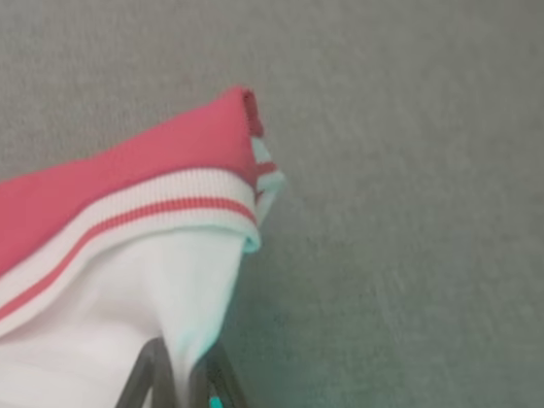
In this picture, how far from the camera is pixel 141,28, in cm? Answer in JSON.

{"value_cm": 25.0}

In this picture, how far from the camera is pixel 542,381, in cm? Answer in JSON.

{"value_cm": 16.4}

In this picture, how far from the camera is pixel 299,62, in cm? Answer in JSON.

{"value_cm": 24.0}

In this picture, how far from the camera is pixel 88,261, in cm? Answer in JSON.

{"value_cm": 11.5}

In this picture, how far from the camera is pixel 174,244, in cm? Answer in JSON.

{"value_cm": 11.1}

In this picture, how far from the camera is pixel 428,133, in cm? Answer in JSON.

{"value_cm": 22.0}

